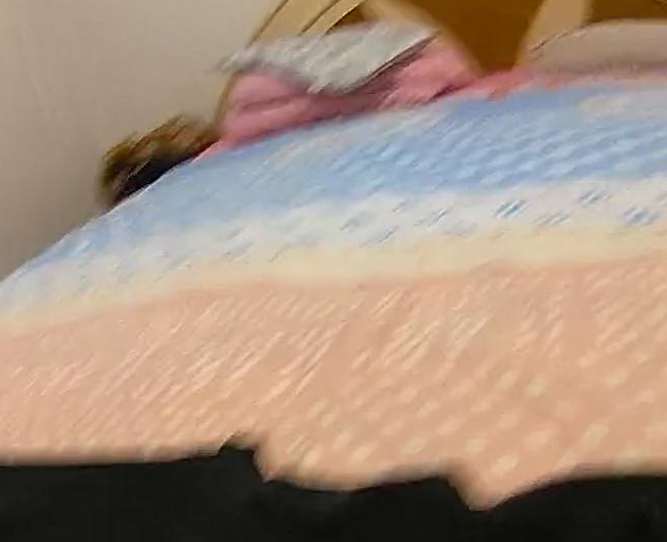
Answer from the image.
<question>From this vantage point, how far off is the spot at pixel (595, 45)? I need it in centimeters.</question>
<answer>Somewhere near 141.6 cm.</answer>
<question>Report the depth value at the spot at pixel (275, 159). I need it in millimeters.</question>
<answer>About 1167 mm.</answer>
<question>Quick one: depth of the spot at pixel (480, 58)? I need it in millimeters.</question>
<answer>1715 mm from the camera.</answer>
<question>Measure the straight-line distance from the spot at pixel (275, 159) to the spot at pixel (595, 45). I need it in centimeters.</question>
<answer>The distance is about 87.3 cm.</answer>
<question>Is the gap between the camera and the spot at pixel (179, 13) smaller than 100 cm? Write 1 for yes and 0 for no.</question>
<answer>0</answer>
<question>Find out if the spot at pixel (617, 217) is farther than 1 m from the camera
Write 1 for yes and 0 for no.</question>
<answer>0</answer>
